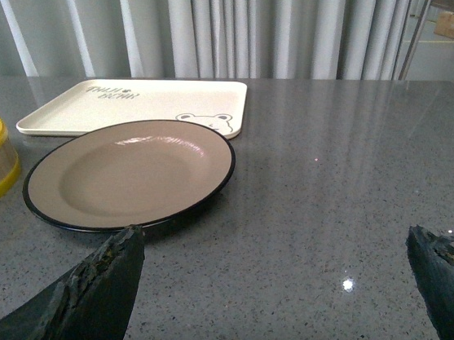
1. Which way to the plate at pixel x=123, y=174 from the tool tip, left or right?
Left, as far as I can tell.
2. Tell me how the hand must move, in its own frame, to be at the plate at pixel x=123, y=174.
It's 0.154 meters left, 0.141 meters down and 0.257 meters forward in the gripper's frame.
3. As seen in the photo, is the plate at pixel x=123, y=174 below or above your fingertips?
In the photo, the plate at pixel x=123, y=174 is above the fingertips.
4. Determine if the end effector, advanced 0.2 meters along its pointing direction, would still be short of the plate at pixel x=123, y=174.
yes
